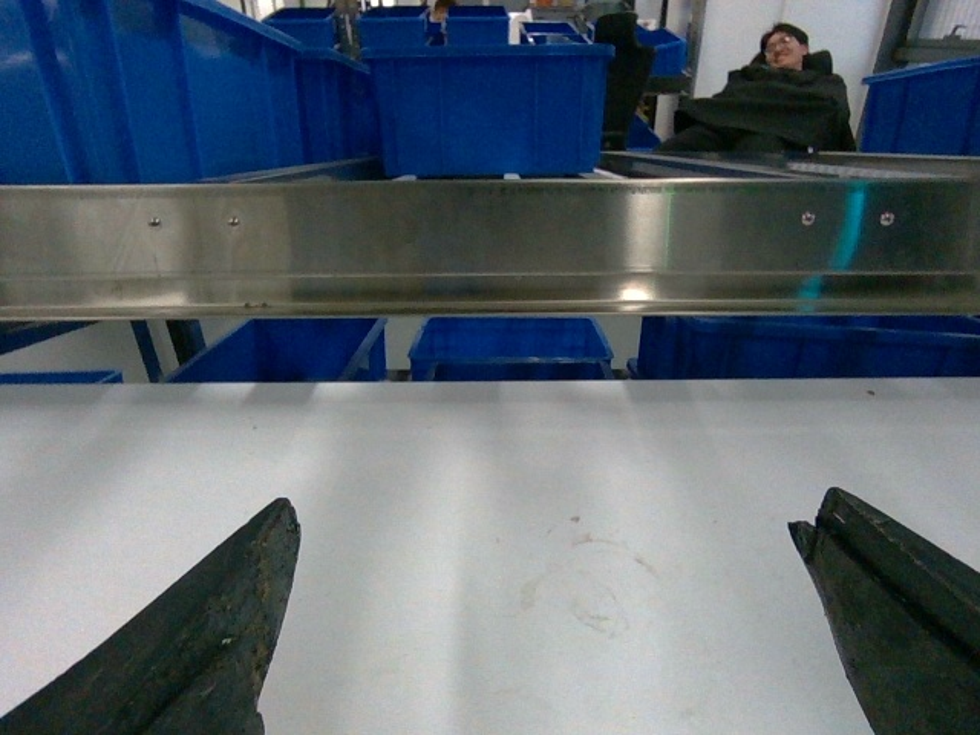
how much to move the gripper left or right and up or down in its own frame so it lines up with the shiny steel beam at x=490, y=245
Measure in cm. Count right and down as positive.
[-1.6, 7.3]
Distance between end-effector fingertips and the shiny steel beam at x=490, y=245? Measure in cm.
37.0
